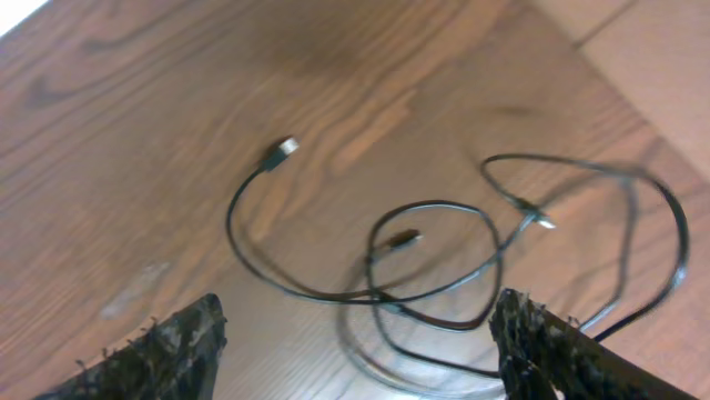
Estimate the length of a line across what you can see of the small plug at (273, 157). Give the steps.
Actual size ~ 4.4 cm
Edges: (262, 168), (294, 139)
Size in pixels = sqrt((294 - 262)**2 + (168 - 139)**2) = 43 px
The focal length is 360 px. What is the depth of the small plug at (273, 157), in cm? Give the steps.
Distance from the camera = focal length * actual size / size in pixels = 360 * 4.4 / 43 = 36.8 cm
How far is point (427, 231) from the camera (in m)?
0.355
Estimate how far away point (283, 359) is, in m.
0.348
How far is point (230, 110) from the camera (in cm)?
37.5
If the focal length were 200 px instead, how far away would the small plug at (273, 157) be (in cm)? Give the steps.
Distance from the camera = focal length * actual size / size in pixels = 200 * 4.4 / 43 = 20.5 cm
